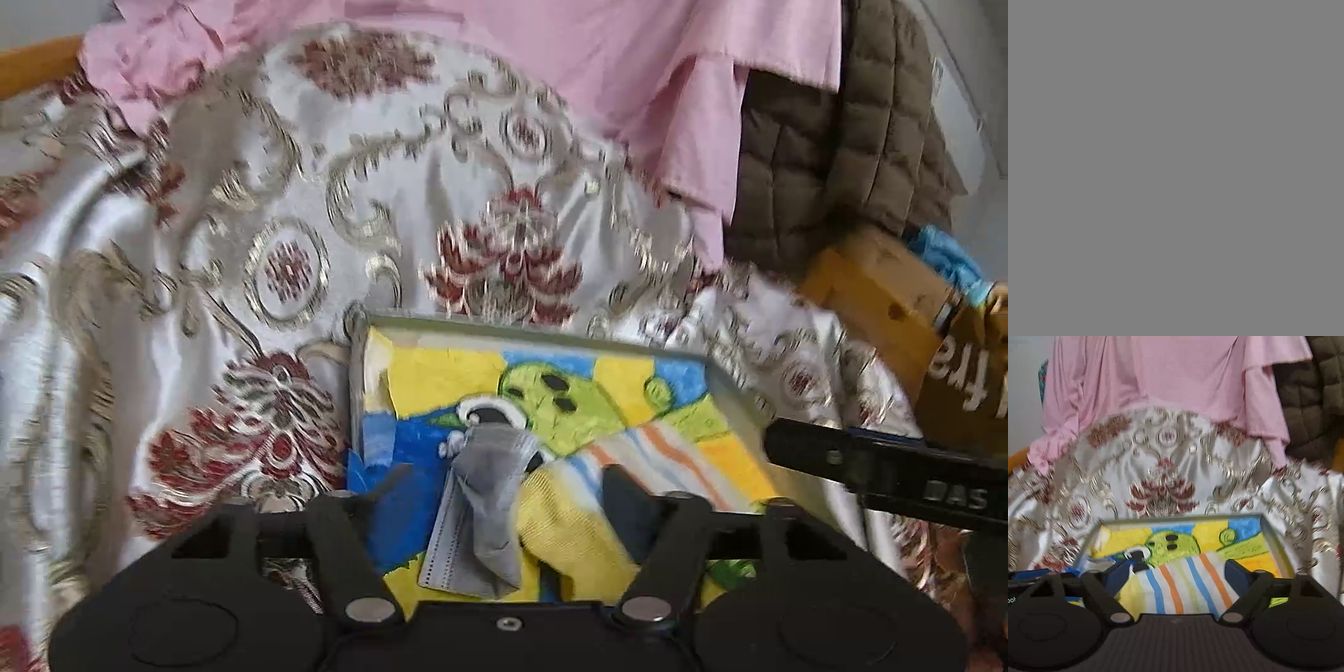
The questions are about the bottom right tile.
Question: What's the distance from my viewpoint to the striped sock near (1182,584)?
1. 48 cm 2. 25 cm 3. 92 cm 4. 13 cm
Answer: 2. 25 cm

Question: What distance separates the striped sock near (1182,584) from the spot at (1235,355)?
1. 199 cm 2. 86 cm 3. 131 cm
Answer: 2. 86 cm

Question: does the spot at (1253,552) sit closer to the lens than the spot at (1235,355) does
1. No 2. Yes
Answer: 2. Yes

